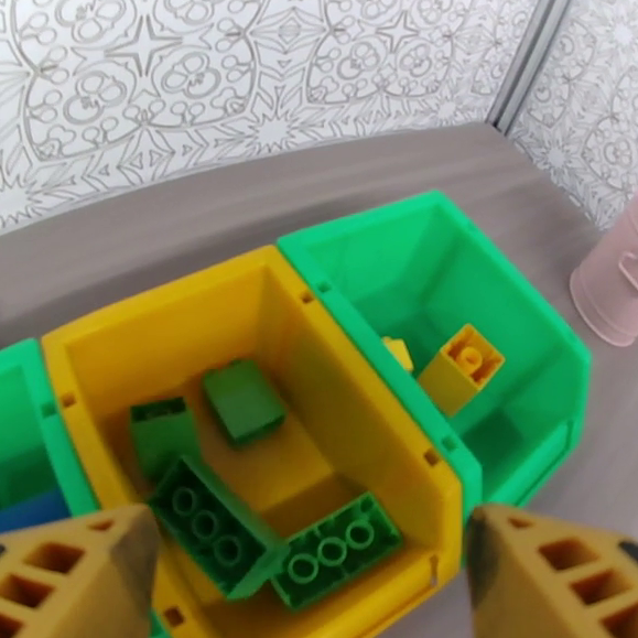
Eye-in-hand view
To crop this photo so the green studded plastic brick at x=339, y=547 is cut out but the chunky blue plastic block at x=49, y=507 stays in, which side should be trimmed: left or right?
Right

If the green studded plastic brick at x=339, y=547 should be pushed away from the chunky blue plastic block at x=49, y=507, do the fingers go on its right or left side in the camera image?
Left

